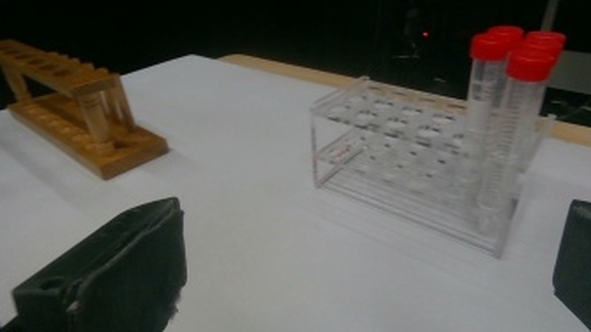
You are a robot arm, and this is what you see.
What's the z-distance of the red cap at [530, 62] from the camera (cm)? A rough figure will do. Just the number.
20
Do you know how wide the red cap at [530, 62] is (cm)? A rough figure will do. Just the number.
2
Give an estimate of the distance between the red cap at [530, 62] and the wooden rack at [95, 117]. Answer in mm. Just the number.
333
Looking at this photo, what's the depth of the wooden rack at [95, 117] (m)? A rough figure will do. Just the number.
0.33
